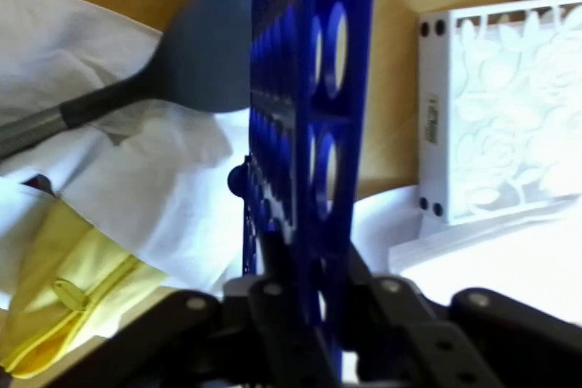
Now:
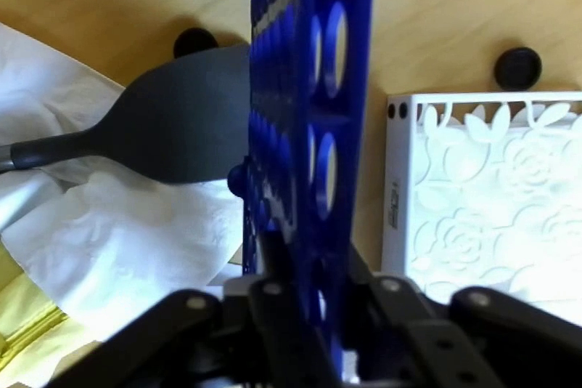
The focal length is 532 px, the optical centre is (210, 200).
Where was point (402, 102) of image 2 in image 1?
[438, 19]
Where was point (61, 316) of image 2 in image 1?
[134, 264]
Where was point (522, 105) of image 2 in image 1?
[548, 10]
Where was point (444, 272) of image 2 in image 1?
[483, 178]
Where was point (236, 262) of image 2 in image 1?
hidden
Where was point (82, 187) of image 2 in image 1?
[136, 137]
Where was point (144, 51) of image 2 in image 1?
out of view
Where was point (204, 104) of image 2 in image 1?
[250, 41]
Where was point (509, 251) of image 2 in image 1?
[540, 152]
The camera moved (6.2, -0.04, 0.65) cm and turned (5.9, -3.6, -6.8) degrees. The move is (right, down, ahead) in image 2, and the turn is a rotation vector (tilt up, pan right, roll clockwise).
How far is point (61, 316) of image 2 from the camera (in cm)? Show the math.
Same point in image 1: (134, 264)
Lens distortion: small
With the camera's turn undone = (134, 264) rotated by (-5.9, 3.6, 6.8) degrees = (156, 312)
Parallax in x = 156 − 61 = 95 px
Pixels from centre = 156 − 210 = -54 px
Depth = (focal length × move right − pixels from centre × move ahead) ÷ parallax = (532 × 6.2 − (-54) × 0.65) ÷ 95 = (3298.4 − (-35.1)) ÷ 95 = 3333.5 ÷ 95 = 35.1 cm
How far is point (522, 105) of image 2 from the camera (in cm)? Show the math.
Same point in image 1: (548, 10)
Lens distortion: small
With the camera's turn undone = (548, 10) rotated by (-5.9, 3.6, 6.8) degrees = (604, 106)
Parallax in x = 604 − 522 = 82 px
Pixels from centre = 604 − 210 = 394 px
Depth = (focal length × move right − pixels from centre × move ahead) ÷ parallax = (532 × 6.2 − 394 × 0.65) ÷ 82 = (3298.4 − 256.1) ÷ 82 = 3042.3 ÷ 82 = 37.1 cm
